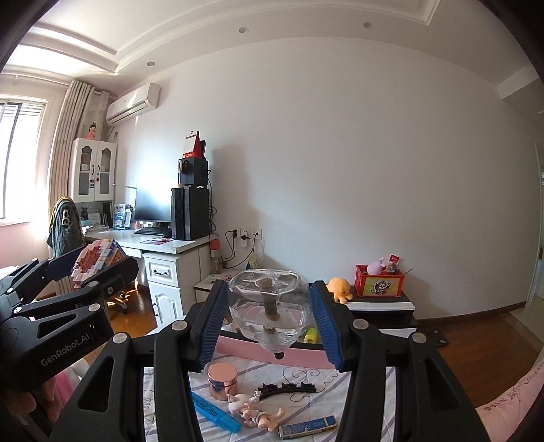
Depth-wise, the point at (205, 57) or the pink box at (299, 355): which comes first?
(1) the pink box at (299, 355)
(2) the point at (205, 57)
(1) the pink box at (299, 355)
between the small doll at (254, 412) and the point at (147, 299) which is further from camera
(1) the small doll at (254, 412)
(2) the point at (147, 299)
(2) the point at (147, 299)
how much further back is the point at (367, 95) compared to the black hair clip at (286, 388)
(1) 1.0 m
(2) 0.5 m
(1) 1.0 m
